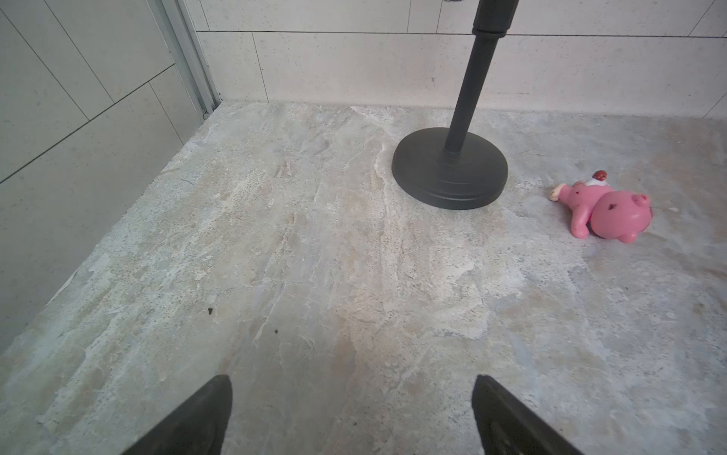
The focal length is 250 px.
Which object lies further away from the lens, the surface at (493, 233) or the surface at (647, 363)?
Answer: For the surface at (493, 233) versus the surface at (647, 363), the deeper object is the surface at (493, 233).
How far does the camera sit from the surface at (387, 35)?
Answer: Seen from the camera, the surface at (387, 35) lies at a depth of 0.334m.
depth of the surface at (615, 69)
Answer: In this image, the depth of the surface at (615, 69) is roughly 0.330m.
Out of the surface at (196, 191) and the surface at (252, 249), which is closer in?
Answer: Of the surface at (196, 191) and the surface at (252, 249), the one in front from the camera's view is the surface at (252, 249).
